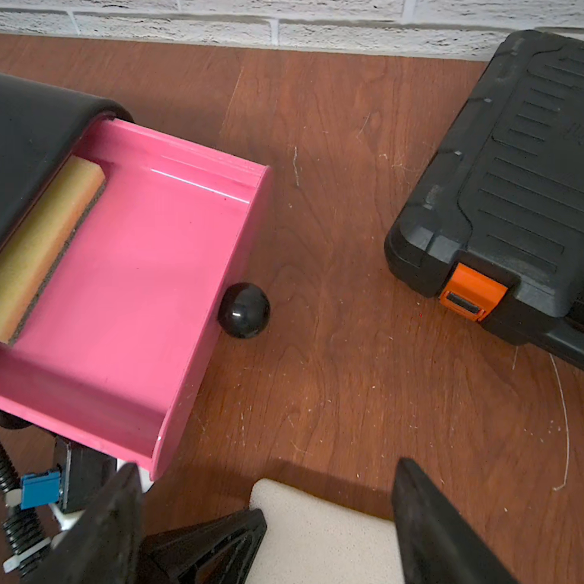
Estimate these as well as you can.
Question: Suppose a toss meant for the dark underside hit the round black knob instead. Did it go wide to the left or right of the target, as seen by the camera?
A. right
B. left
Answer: A

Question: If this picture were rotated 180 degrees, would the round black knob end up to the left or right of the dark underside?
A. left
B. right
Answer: A

